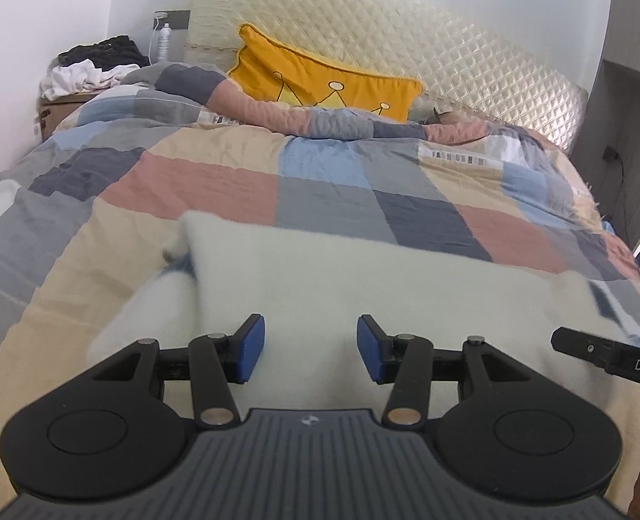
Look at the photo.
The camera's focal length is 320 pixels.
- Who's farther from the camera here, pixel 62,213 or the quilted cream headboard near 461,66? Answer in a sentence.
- The quilted cream headboard near 461,66 is deeper.
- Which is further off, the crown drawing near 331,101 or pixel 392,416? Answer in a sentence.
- That would be the crown drawing near 331,101.
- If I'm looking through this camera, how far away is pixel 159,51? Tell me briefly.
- Maybe 0.954 metres.
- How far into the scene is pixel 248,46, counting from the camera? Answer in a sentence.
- I'd say 0.839 metres.
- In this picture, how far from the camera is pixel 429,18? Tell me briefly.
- About 0.875 metres.
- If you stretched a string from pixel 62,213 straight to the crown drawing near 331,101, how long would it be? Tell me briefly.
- Approximately 0.785 metres.
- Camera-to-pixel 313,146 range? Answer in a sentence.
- That's 0.673 metres.
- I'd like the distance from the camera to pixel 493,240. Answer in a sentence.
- I'd estimate 0.500 metres.
